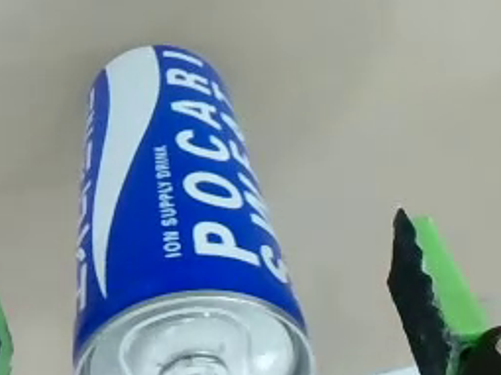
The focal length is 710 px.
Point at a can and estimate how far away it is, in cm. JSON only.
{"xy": [191, 356], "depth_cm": 14.2}
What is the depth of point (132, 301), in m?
0.139
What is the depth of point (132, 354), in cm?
14.1
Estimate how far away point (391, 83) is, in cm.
26.7
